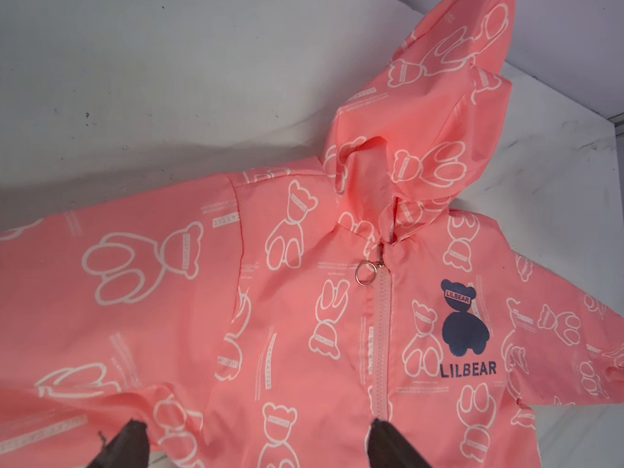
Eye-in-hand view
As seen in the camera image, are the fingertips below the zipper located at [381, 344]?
yes
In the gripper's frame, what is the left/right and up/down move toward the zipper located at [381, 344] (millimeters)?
108 to the right, 110 down
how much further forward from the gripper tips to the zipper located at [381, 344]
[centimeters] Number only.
16.7
